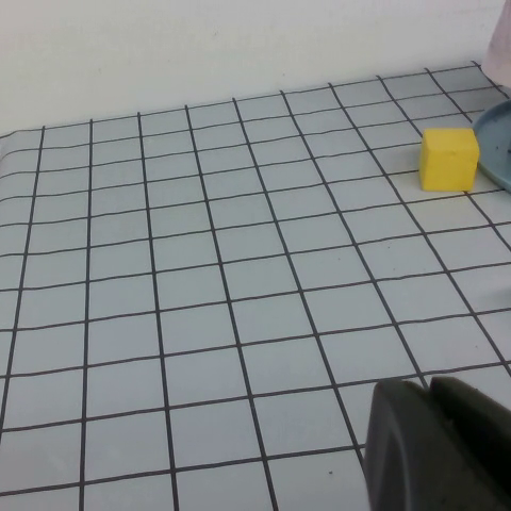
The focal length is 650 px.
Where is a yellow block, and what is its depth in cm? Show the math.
Position in the image: (450, 151)
Edges: (449, 129), (449, 191)
Apparent span = 191 - 129 = 62 px
Physical span ~ 4.9 cm
Depth = focal length * physical span / apparent span = 650 * 4.9 / 62 = 51.4 cm
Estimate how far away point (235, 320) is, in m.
0.44
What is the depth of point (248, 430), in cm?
37.0
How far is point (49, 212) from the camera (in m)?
0.56
